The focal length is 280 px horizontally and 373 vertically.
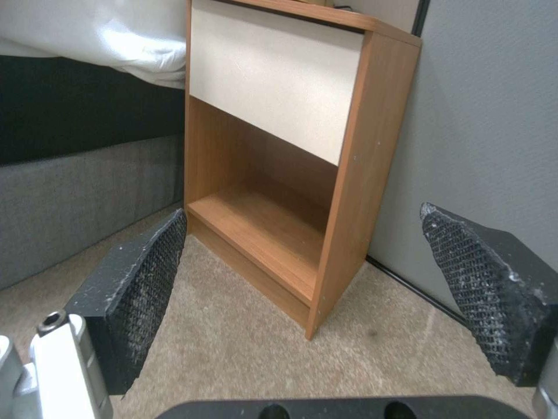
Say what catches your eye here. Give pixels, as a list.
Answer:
- nightstand [303,151]

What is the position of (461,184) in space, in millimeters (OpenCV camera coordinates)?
(317, -36, 485)

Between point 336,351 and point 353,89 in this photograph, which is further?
point 336,351

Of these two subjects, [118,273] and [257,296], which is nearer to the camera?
[118,273]

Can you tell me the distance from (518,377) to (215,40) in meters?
0.44

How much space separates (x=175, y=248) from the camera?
111mm

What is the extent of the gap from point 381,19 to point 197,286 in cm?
48.5

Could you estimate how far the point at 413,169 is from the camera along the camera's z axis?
0.53m

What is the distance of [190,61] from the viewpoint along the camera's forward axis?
453mm

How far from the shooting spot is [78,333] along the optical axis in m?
0.07

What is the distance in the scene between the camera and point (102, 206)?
0.51m

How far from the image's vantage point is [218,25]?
0.41m

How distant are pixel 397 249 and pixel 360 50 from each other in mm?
370

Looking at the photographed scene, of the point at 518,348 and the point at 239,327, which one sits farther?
the point at 239,327

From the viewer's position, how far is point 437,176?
506 millimetres

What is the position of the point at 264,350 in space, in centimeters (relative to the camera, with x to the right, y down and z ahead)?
(-2.3, 15.7, 43.0)

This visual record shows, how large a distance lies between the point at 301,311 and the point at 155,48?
1.264 feet

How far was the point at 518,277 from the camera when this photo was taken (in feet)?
0.25
